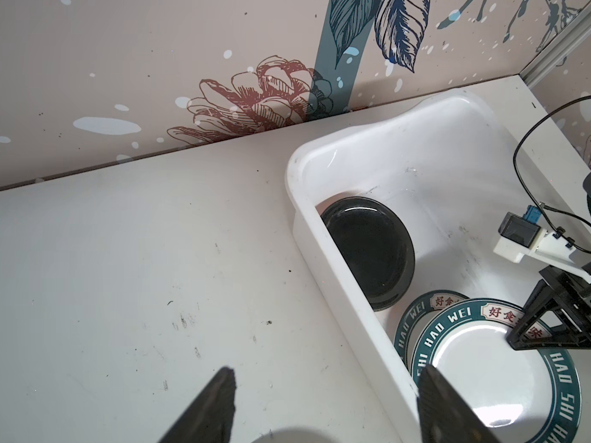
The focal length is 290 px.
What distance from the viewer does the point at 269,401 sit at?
1.100ft

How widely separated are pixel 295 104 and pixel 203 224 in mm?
233

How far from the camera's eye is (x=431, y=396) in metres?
0.081

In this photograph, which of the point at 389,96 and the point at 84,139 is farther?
the point at 389,96

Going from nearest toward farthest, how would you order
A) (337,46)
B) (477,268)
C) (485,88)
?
(337,46)
(477,268)
(485,88)

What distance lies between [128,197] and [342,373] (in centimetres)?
34.4

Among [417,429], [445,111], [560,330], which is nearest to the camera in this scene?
[417,429]

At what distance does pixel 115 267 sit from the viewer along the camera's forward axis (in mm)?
363

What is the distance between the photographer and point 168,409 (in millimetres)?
319

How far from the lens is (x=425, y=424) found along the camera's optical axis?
0.085m

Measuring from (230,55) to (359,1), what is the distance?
7.06 inches

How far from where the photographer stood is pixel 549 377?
12.16 inches

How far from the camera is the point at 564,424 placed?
28.9cm

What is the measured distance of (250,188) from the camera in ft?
1.408

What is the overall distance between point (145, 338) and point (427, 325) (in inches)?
12.77

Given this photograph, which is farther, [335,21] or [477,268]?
[477,268]

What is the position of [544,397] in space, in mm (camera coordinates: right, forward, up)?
(290, 308, -191)

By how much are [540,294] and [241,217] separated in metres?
0.375

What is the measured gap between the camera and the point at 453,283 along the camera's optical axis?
0.425 m

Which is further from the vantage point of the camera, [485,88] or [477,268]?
[485,88]

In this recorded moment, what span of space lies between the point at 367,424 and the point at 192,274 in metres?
0.271

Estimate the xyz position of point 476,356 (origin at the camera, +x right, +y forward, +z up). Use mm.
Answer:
(224, 336, -156)

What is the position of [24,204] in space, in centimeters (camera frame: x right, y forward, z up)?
(-31.5, 37.3, 1.9)
